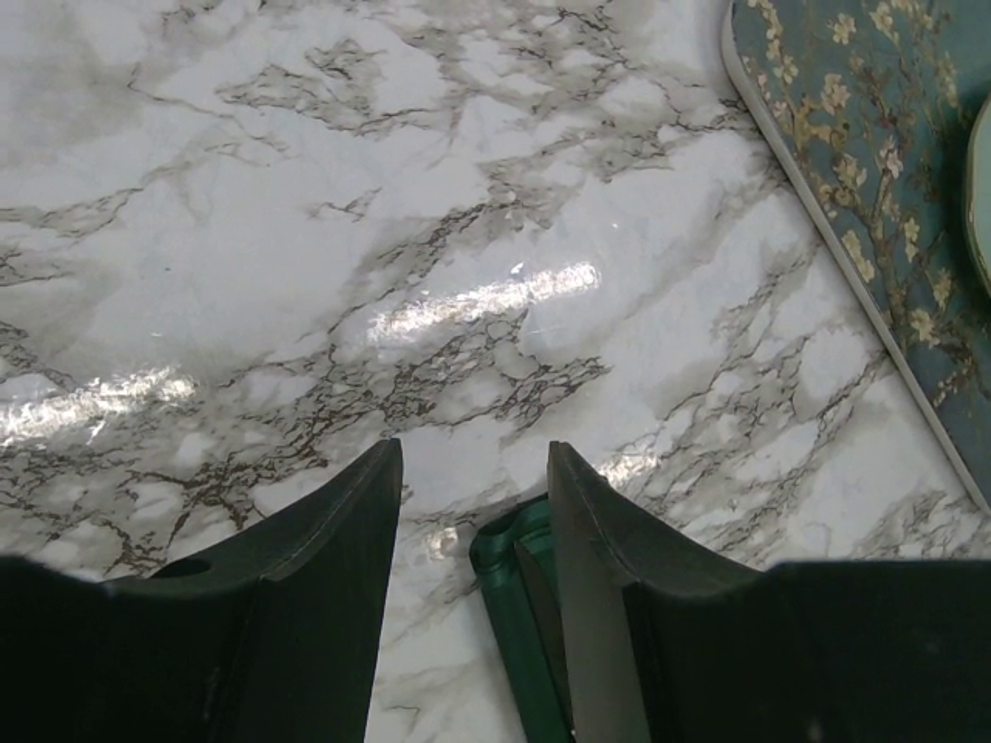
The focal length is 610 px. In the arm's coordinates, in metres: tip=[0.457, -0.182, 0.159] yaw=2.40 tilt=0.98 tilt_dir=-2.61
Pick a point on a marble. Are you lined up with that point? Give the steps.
Marble: pixel (483, 231)
Where the gripper would land, going straight down: (364, 432)
Offset right in the picture ≈ 0.056 m
Offset up in the picture ≈ 0.096 m
Picture right, in the arm's axes = (cos(yaw), sin(yaw)) = (cos(2.40), sin(2.40)) = (-0.737, 0.675)
Picture up, in the arm's axes = (-sin(yaw), cos(yaw)) = (-0.675, -0.737)
Move = offset right × picture right + offset up × picture up = 0.056 × (-0.737, 0.675) + 0.096 × (-0.675, -0.737) = (-0.106, -0.033) m
Target = tip + move = (0.457, -0.182) + (-0.106, -0.033) = (0.351, -0.215) m
Length of the move = √((-0.106)² + (-0.033)²) = 0.111 m
Lined up (within 0.02 m)? 0.111 ≥ 0.02, so no
